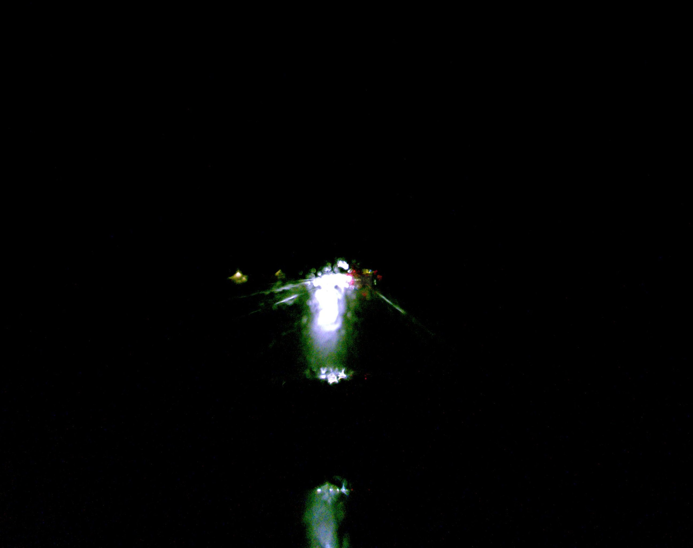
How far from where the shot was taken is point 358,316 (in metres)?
8.74

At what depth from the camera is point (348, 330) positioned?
695 cm

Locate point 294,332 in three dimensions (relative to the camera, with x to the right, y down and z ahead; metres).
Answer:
(-1.46, 1.51, 6.62)

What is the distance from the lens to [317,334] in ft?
22.4

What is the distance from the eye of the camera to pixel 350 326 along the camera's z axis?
733 centimetres

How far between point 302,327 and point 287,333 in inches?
18.9

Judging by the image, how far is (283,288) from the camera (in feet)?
90.4

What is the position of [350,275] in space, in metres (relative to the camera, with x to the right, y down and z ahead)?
(-0.08, 0.32, 26.59)

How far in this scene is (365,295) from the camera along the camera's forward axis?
2659 cm

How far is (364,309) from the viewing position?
34.8ft

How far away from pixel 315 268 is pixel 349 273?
52313 millimetres

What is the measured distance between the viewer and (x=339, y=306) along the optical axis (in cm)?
1162

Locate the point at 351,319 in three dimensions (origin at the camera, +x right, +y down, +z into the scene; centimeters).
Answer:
(1, 151, 838)

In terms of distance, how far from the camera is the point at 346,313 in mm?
9792
